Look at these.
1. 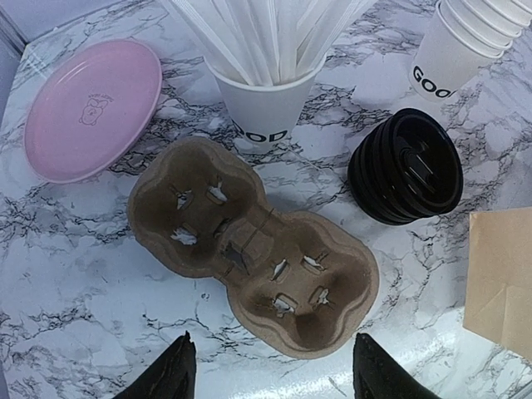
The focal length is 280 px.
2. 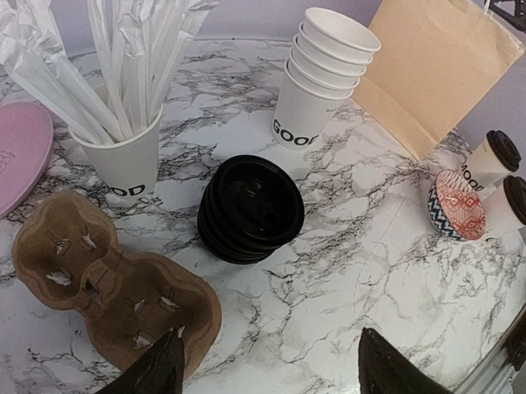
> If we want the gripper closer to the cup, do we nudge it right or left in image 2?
right
